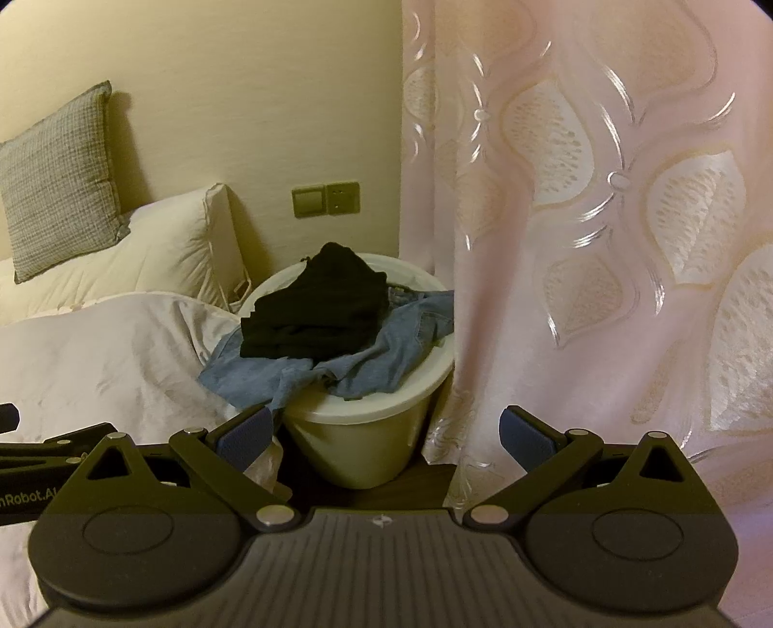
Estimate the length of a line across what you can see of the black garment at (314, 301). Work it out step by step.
Real span ≈ 22.5 cm
Edges: (259, 298), (388, 305)
Span in the image = sqrt((388 - 259)^2 + (305 - 298)^2) = 129 px
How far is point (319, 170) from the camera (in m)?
0.67
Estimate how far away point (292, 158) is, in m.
0.64
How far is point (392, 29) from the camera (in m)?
0.49
